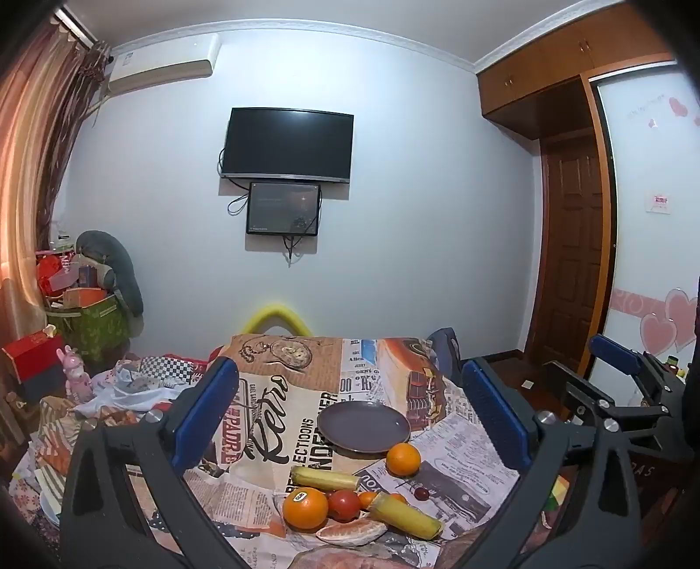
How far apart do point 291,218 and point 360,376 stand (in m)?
0.96

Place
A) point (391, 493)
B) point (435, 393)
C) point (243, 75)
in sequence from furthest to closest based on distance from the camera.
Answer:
point (243, 75), point (435, 393), point (391, 493)

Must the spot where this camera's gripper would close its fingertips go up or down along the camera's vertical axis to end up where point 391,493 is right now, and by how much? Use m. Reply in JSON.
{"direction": "down", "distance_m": 0.282}

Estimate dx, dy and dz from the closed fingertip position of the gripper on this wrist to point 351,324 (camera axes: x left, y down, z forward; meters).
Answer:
(-0.009, 0.225, 1.530)

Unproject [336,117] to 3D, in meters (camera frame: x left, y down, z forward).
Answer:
(0.083, -0.950, 1.352)

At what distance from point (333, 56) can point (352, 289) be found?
158.2 cm

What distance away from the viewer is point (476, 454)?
412mm

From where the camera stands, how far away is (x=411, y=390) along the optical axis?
659mm

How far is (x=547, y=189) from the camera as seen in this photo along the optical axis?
5.746 ft

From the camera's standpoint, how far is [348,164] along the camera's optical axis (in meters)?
1.42

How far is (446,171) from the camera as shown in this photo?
1.65 m

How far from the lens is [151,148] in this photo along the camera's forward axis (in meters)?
1.16

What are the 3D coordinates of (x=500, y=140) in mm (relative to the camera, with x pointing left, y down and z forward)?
(-1226, -1158, 1727)

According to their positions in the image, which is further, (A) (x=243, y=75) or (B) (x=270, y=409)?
(A) (x=243, y=75)

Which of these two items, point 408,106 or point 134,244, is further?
point 408,106

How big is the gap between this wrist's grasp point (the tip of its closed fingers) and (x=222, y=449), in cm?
43.1

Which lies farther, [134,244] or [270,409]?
[134,244]

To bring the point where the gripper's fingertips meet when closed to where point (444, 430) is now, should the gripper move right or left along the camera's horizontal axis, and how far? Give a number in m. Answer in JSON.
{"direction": "right", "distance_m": 0.204}

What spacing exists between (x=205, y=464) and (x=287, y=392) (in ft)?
0.96

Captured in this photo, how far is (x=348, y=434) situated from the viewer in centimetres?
48.4

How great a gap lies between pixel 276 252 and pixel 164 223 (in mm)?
721

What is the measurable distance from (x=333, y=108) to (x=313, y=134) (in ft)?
0.86

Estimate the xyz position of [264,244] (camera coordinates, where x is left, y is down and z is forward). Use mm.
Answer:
(484, -214, 1453)

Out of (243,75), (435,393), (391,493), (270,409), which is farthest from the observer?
(243,75)

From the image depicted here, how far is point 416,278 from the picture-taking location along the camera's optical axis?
1717 mm

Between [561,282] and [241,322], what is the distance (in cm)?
236.3

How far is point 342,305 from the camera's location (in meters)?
1.63
